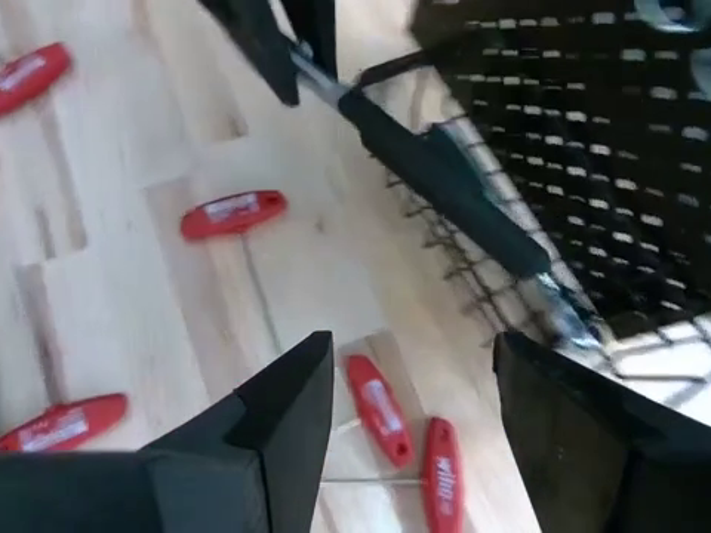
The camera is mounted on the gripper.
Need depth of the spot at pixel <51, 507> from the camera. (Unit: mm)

36

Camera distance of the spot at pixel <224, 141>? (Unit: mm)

377

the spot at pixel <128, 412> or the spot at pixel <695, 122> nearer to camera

spot at pixel <695, 122>

